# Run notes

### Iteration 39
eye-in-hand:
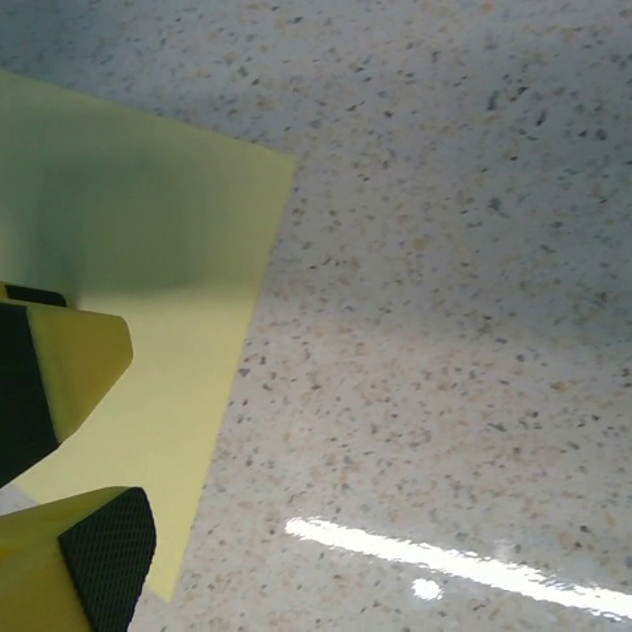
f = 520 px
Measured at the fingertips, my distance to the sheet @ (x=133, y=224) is 18.4 cm.

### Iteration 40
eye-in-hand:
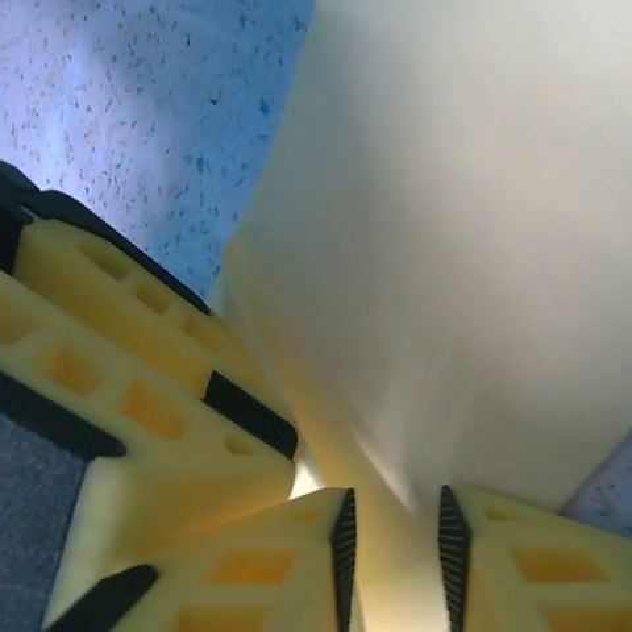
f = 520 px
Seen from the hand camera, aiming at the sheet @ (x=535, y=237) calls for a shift up.
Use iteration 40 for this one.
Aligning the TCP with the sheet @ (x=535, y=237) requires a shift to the right.

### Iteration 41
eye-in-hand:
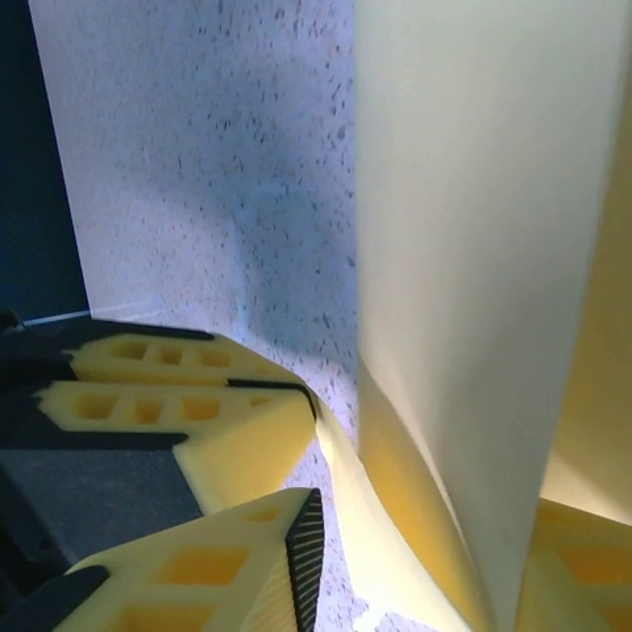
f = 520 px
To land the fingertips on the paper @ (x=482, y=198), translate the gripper 1.7 cm right, 4.8 cm up and 3.8 cm forward.

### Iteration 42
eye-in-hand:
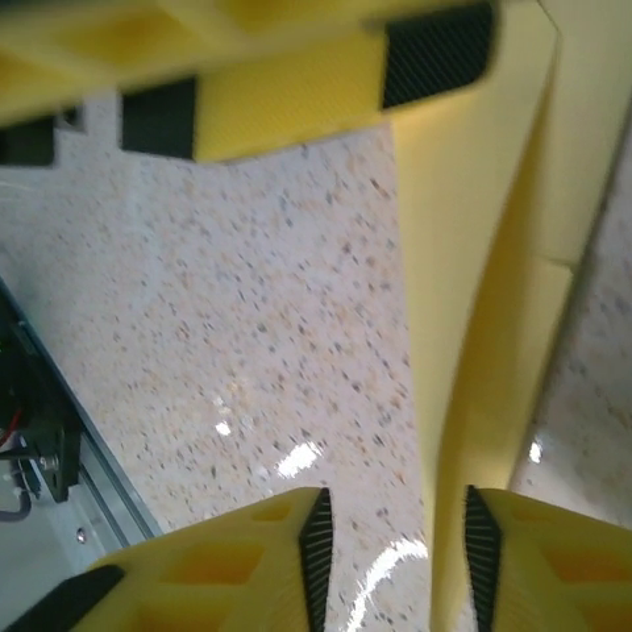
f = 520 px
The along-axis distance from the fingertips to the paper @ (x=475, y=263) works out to 4.0 cm.

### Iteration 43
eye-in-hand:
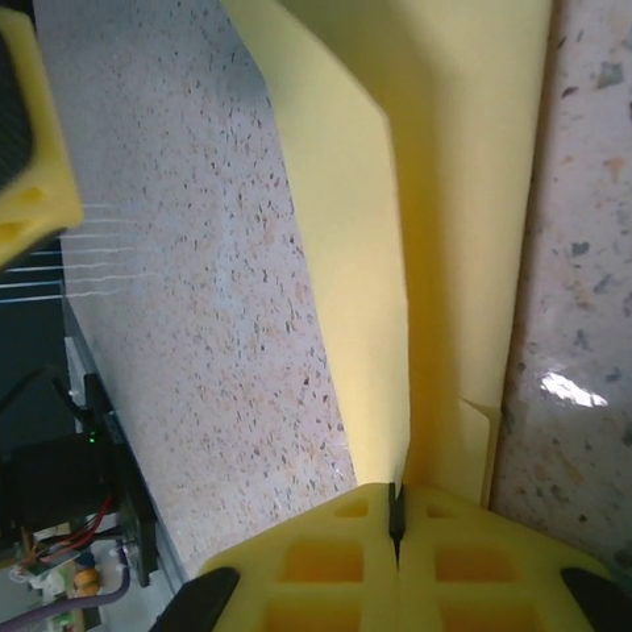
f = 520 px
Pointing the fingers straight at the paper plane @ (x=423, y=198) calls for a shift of 0.3 cm right and 5.4 cm up.

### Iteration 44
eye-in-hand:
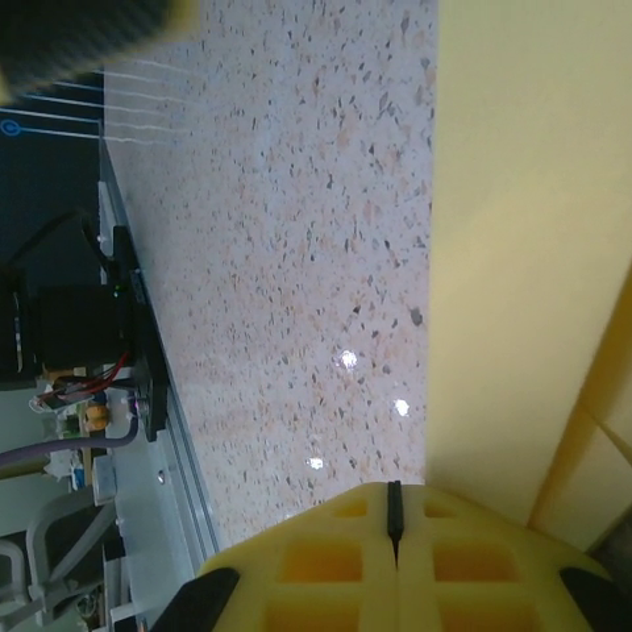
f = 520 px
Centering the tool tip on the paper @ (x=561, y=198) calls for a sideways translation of 1.9 cm right.
